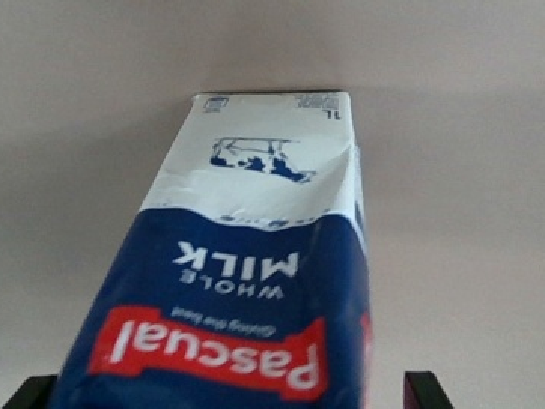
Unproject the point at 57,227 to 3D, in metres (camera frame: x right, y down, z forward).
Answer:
(-0.117, 0.013, 0.319)

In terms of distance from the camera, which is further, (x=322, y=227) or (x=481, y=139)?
(x=481, y=139)

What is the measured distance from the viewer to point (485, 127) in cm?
27.9

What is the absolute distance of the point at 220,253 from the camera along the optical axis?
16.3 cm

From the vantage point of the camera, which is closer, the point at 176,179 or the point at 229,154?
the point at 176,179

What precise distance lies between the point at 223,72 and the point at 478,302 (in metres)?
0.193

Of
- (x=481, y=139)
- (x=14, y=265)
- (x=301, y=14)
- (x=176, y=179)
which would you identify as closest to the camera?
(x=176, y=179)

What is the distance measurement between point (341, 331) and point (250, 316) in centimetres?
2.2

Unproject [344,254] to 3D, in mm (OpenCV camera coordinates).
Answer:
(20, 14, 161)

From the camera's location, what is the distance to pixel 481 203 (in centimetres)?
30.1

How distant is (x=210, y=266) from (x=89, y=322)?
3.4 cm

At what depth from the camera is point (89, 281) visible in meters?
0.338

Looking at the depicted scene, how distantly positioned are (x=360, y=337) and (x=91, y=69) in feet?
0.640

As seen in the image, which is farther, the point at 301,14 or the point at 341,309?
the point at 301,14

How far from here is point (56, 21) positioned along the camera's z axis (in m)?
0.261

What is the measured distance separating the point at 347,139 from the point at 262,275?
0.094 meters

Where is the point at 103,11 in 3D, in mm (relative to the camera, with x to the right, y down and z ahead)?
(-76, -87, 258)

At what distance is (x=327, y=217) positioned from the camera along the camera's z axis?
7.00 inches

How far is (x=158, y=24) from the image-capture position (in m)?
0.260

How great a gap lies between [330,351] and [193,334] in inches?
1.24

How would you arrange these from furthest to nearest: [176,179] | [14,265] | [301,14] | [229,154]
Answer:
[14,265], [301,14], [229,154], [176,179]

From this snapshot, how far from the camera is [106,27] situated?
0.261 meters

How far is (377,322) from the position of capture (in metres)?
0.345
